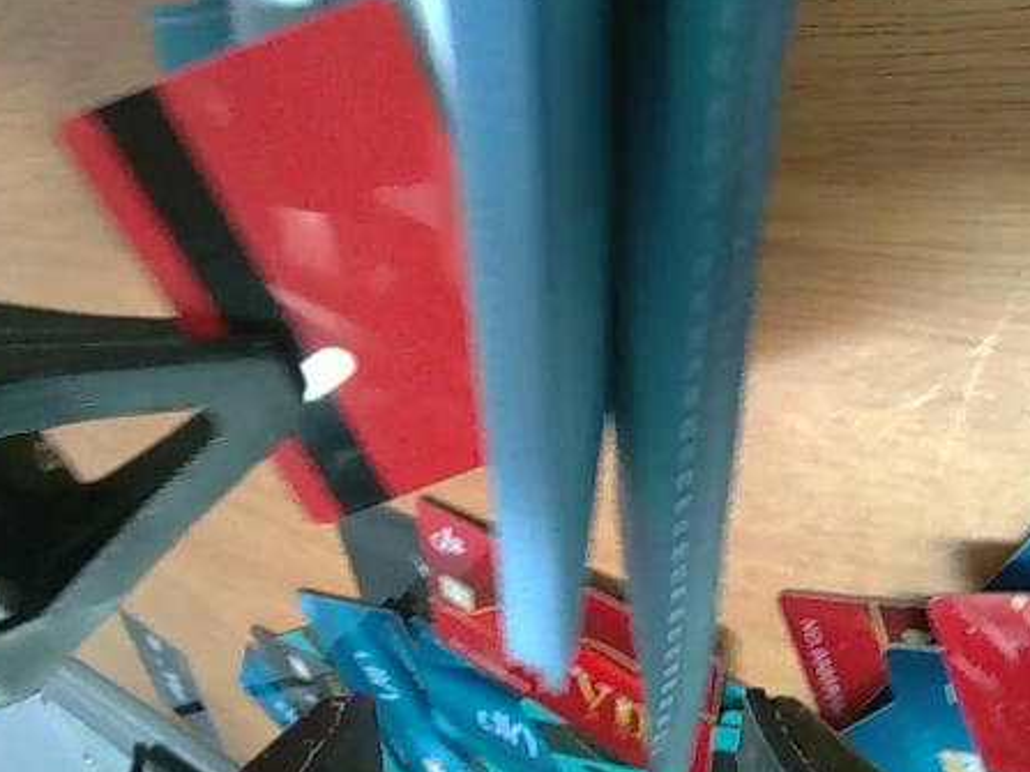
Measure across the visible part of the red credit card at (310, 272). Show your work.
Real size ≈ 8.2 cm
Edges: (224, 54), (398, 493)
Size in pixels = sqrt((398 - 224)^2 + (493 - 54)^2) = 472 px
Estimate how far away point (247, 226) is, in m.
0.143
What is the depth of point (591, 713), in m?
0.222
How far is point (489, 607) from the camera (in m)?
0.227
